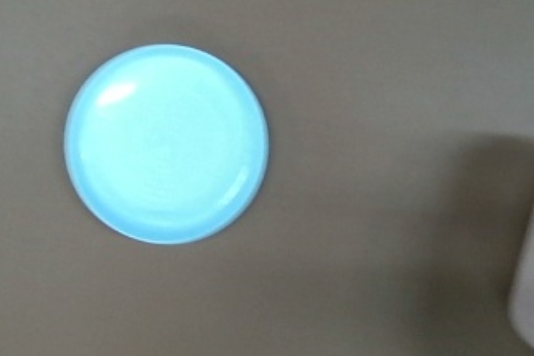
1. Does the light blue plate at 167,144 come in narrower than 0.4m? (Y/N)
Y
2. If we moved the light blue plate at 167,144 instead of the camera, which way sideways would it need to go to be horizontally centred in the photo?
right
